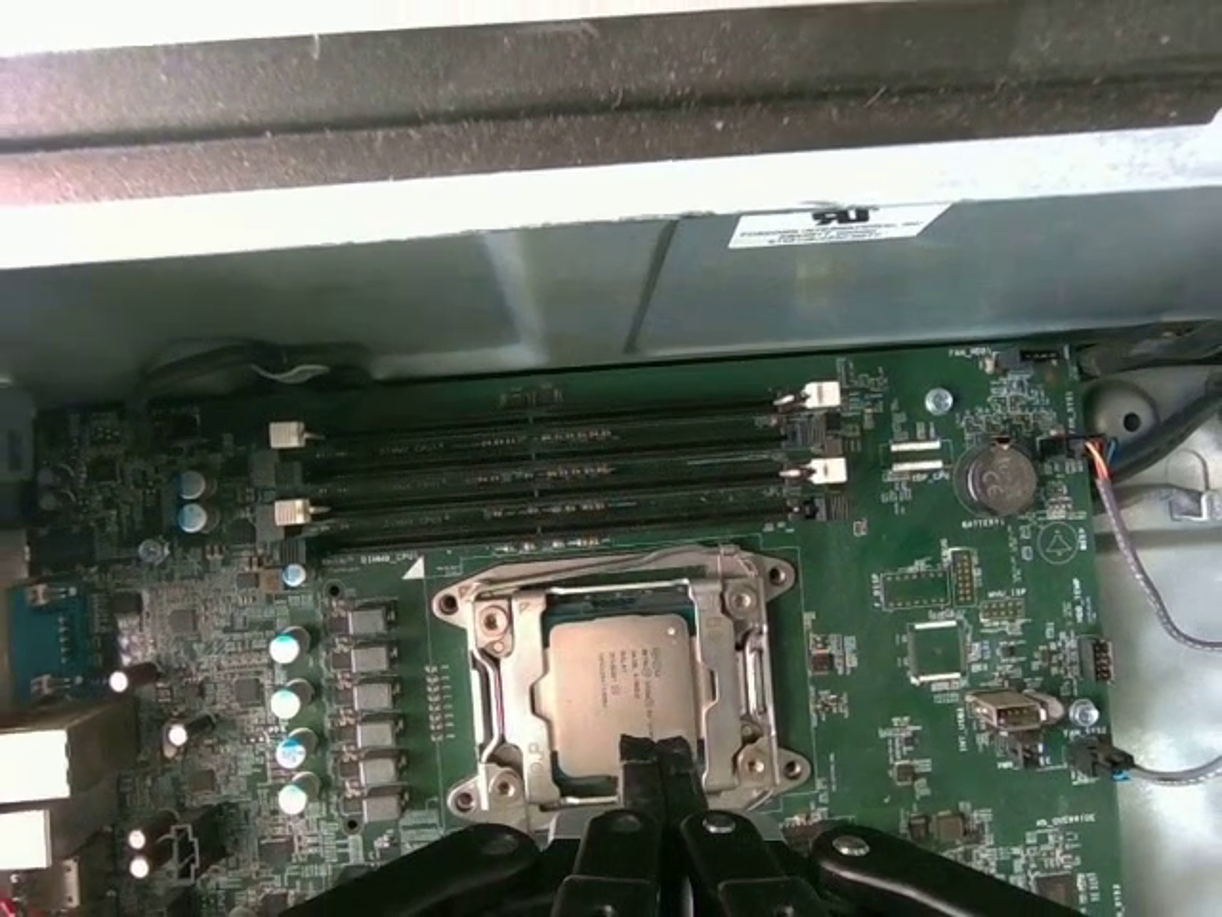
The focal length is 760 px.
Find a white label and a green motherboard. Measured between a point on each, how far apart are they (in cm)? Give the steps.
White label: at (821, 230), depth ≈ 11.4 cm
Green motherboard: at (892, 495), depth ≈ 22.0 cm
Offset across the image ≈ 6.7 cm
Depth offset = 22.0 - 11.4 = 10.6 cm
Total distance = √(offset across the image² + depth offset²) = √(6.7² + 10.6²) = 12.5 cm
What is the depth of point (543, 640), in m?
0.208
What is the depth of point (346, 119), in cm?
6.7
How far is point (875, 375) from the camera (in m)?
0.221
